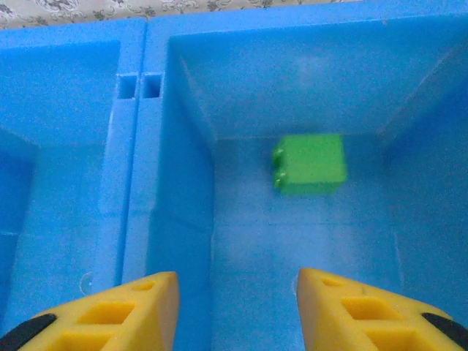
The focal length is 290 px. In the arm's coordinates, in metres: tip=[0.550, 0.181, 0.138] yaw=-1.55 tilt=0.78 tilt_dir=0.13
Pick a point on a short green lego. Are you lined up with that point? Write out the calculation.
Short green lego: at (309, 164)
Going straight down, the gripper lands at: (255, 279)
Offset right in the picture ≈ 0.038 m
Offset up in the picture ≈ 0.067 m
Picture right, in the arm's axes = (cos(yaw), sin(yaw)) = (cos(-1.55), sin(-1.55)) = (0.021, -1.000)
Picture up, in the arm's axes = (-sin(yaw), cos(yaw)) = (1.000, 0.021)
Move = offset right * picture right + offset up * picture up = 0.038 * (0.021, -1.000) + 0.067 * (1.000, 0.021) = (0.068, -0.037) m
Target = tip + move = (0.550, 0.181) + (0.068, -0.037) = (0.618, 0.144) m
Length of the move = sqrt(0.068^2 + (-0.037)^2) = 0.077 m
Lined up (within 0.02 m)? 0.077 >= 0.02, so no
